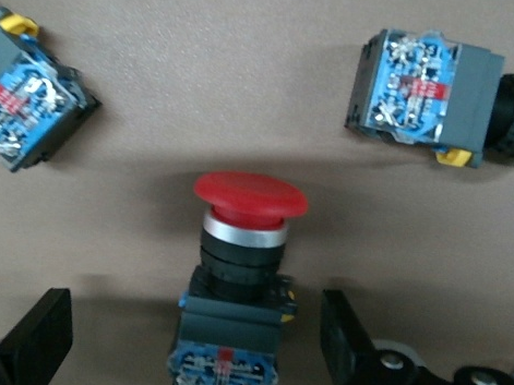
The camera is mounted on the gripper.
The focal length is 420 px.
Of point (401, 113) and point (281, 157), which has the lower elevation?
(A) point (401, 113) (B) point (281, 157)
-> B
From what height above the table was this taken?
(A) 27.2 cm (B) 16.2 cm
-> B
